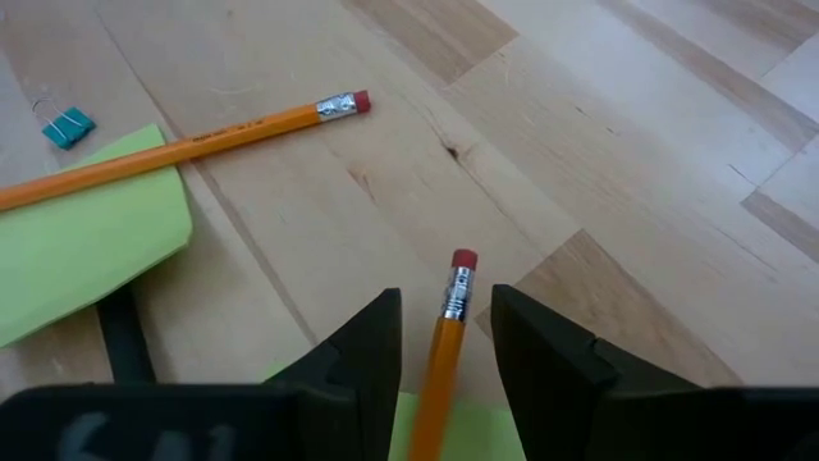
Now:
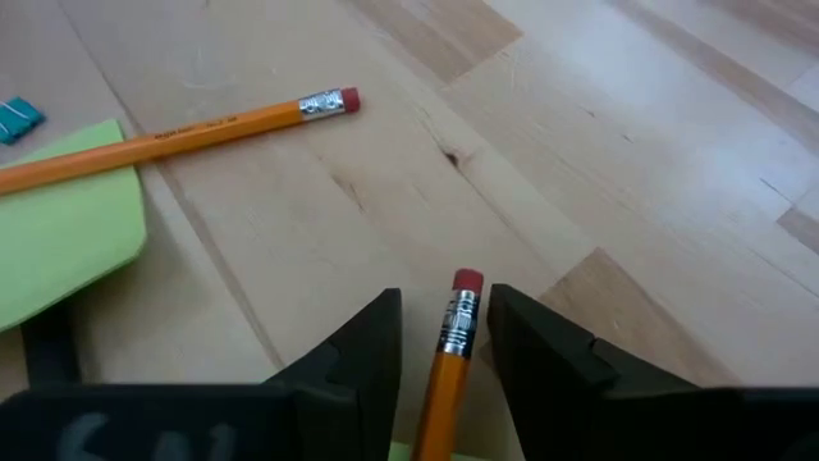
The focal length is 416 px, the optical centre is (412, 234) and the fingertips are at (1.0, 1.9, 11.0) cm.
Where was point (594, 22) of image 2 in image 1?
[586, 23]
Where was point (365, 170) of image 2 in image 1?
[376, 165]
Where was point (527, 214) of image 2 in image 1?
[519, 201]
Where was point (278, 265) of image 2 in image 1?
[304, 250]
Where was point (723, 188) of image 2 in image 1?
[695, 174]
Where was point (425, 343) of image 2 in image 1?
[429, 311]
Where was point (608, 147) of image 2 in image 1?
[594, 140]
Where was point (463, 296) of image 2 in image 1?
[460, 272]
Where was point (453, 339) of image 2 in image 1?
[452, 307]
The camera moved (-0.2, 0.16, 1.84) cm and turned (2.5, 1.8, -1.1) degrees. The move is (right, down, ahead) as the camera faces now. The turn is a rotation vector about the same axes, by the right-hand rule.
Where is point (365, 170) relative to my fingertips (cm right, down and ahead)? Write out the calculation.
In image 1: (376, 165)
Lens distortion: small
Without the rotation = (376, 165) rotated by (-2.5, -1.8, 1.1) degrees = (364, 183)
Disparity in y = 183 - 170 = 13 px
Pixels from centre = 183 - 234 = -51 px
Depth = (focal length * move down - pixels from centre * move ahead) / disparity = (416 * 0.16 - (-51) * 1.84) / 13 = (66.56 - (-93.84)) / 13 = 160.4 / 13 = 12.3 cm
Right of the camera = (x - centre x) * depth / focal length = (365 - 412) * 12.3 / 416 = -1.4 cm
Down from the camera = (y - centre y) * depth / focal length = (170 - 234) * 12.3 / 416 = -1.9 cm
Offset = (right, down, depth) - fingertips = (-1.4, -1.9, 12.3) - (1.0, 1.9, 11.0) = (-2.4, -3.8, 1.3) cm
If I closed now, would that point be between the fingertips? no
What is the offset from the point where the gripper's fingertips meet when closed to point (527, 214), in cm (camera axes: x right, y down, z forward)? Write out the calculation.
In image 1: (519, 201)
Lens distortion: small
Without the rotation = (519, 201) rotated by (-2.5, -1.8, 1.1) degrees = (505, 221)
Disparity in x = 505 - 527 = -22 px
Pixels from centre = 505 - 412 = 93 px
Depth = (focal length * move right - pixels from centre * move ahead) / disparity = (416 * (-0.2) - 93 * 1.84) / (-22) = (-83.2 - 171.12) / (-22) = -254.32 / (-22) = 11.6 cm
Right of the camera = (x - centre x) * depth / focal length = (527 - 412) * 11.6 / 416 = 3.2 cm
Down from the camera = (y - centre y) * depth / focal length = (214 - 234) * 11.6 / 416 = -0.6 cm
Offset = (right, down, depth) - fingertips = (3.2, -0.6, 11.6) - (1.0, 1.9, 11.0) = (2.2, -2.5, 0.6) cm
If I closed now, would that point be between the fingertips? no
